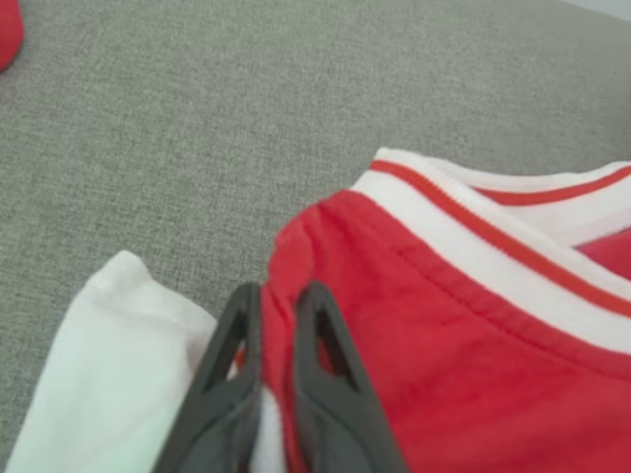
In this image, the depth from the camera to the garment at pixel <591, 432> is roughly 5.0in.
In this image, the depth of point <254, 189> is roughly 7.8in.
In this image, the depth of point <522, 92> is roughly 11.0in.
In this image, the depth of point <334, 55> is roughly 10.3in.
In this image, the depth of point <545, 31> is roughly 13.5in.
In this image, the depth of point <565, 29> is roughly 14.0in.
